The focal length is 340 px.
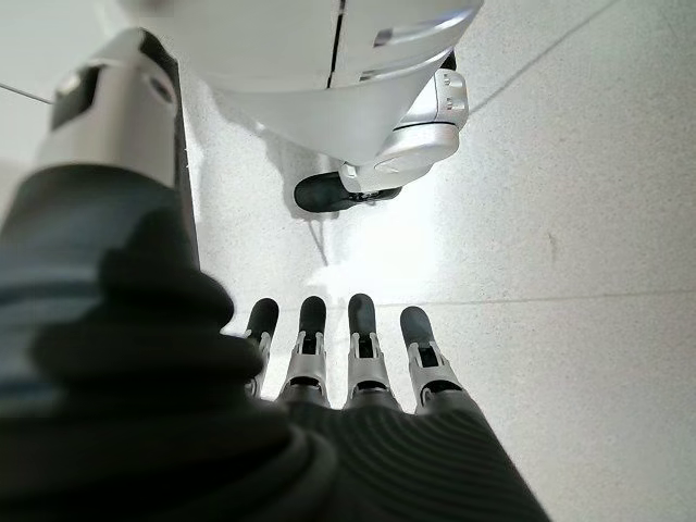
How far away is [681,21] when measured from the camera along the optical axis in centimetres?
54.0

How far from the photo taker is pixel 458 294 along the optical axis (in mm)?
555

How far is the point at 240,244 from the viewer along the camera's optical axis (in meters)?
0.573

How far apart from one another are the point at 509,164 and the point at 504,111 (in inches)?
3.43

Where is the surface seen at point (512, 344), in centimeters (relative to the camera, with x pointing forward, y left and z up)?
(56.0, -30.2, -16.1)

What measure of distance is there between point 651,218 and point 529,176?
0.641 ft

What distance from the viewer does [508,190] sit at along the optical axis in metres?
0.556

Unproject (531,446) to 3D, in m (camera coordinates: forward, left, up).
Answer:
(0.554, -0.325, -0.318)

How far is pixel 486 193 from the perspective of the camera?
557 mm

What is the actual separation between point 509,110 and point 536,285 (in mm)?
284

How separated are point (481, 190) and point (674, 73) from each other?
34.4cm

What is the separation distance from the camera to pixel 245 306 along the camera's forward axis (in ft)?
1.887

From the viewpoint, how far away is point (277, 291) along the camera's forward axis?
22.39 inches

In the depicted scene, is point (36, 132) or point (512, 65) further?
point (512, 65)

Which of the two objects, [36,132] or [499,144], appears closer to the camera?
[36,132]

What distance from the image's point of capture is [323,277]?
0.563 m

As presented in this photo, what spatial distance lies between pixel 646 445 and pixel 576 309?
240 millimetres

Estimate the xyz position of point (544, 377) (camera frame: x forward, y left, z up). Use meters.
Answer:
(0.560, -0.350, -0.214)

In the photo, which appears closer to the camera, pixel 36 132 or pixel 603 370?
pixel 36 132

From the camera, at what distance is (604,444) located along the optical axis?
55.5 centimetres

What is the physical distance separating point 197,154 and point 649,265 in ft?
2.435
